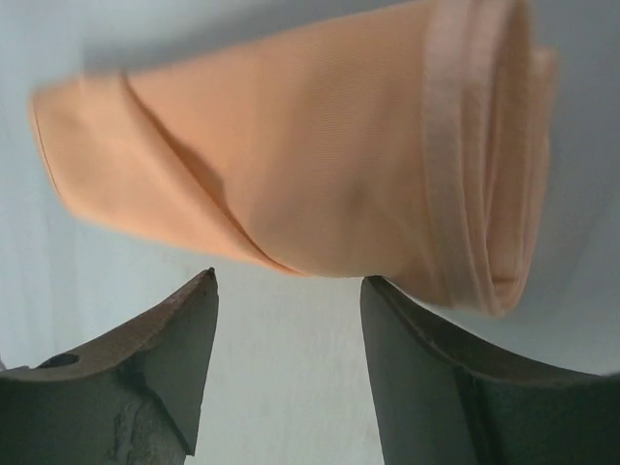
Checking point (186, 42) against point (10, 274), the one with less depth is point (186, 42).
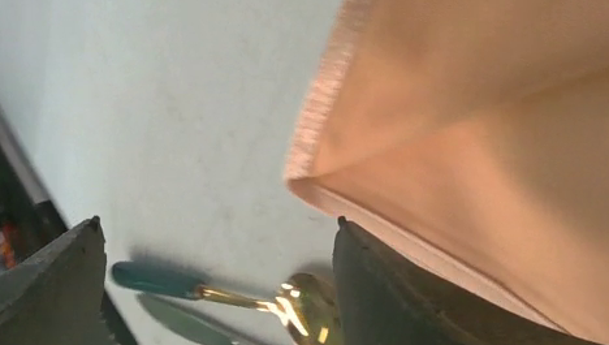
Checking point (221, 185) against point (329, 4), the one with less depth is point (329, 4).
